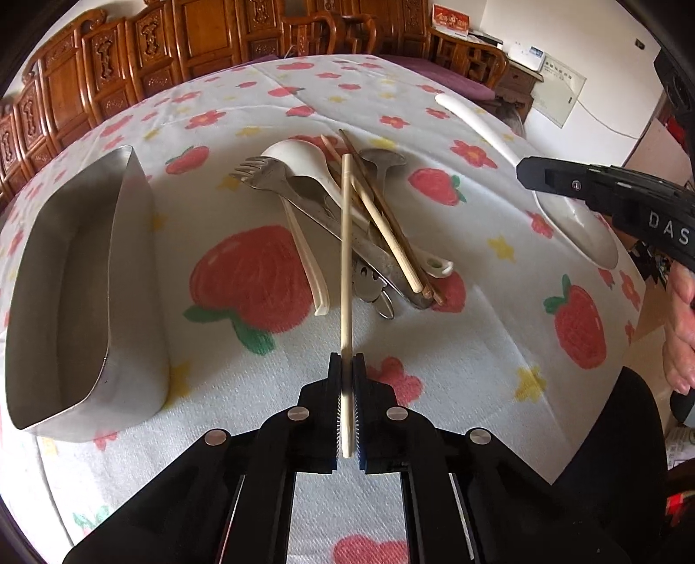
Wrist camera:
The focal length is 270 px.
Q1. Could you estimate how far the surface at (491, 108) is from the camera, in inches?
A1. 33.2

Q2. Could you estimate how far the surface at (398, 274) is from the camera, in inches?
A2. 5.9

Q3. Could you estimate how far the surface at (443, 139) is from the camera, in inches?
A3. 10.0

Q4. Could you estimate how far the surface at (383, 350) is from the camera, in inches?
A4. 5.3

Q5. Could you estimate how far the surface at (543, 129) is from the camera, in inches?
A5. 42.5

Q6. Could you estimate how far the surface at (516, 423) is from the camera, in inches?
A6. 4.7

Q7. Compute the depth of the surface at (125, 246) in camera coordinates. I need it in inches.
A7. 4.1

